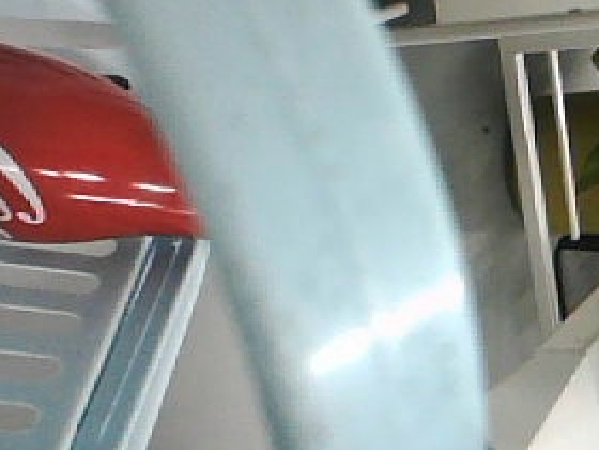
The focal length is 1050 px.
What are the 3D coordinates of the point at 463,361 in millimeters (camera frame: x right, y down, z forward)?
(12, 10, 76)

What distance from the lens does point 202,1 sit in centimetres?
6.8

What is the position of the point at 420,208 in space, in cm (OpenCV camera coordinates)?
(0.8, -0.1, 7.1)

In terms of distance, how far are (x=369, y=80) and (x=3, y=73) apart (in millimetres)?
222

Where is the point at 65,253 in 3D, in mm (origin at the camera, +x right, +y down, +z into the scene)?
(-69, 9, 319)

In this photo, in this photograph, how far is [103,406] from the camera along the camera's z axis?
0.889ft

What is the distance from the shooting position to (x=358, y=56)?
0.070 metres

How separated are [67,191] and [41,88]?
0.089 ft

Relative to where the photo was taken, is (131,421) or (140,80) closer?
(140,80)

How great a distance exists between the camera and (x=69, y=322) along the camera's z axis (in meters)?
0.297

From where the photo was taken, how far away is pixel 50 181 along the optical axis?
27.3 centimetres

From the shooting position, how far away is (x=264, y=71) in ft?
0.225

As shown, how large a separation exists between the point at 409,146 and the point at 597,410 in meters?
0.409

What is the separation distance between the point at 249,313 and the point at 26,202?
8.57 inches

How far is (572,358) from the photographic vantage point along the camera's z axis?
1.452ft

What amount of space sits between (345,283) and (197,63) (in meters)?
0.017

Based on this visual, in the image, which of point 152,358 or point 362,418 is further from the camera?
point 152,358

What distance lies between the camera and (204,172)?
0.069m

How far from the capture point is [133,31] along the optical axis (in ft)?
0.225
